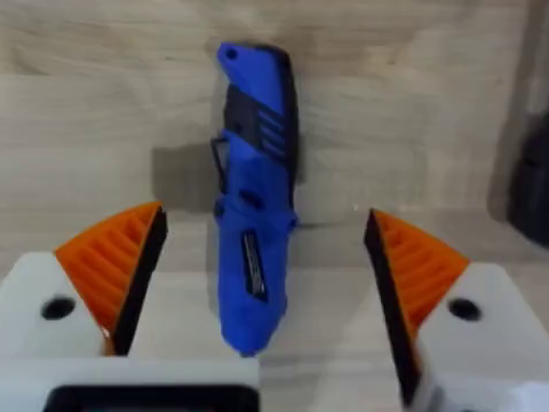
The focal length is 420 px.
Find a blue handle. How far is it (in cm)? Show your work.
Location: (260, 135)
Edge pixels: (217, 199), (292, 199)
Size in pixels = 292 - 217 = 75 px
Physical size ~ 4.8 cm
Distance from the camera = focal length * physical size / size in pixels = 420 * 4.8 / 75 = 26.9 cm
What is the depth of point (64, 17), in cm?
26.3
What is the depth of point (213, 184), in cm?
29.7
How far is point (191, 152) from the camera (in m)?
0.290
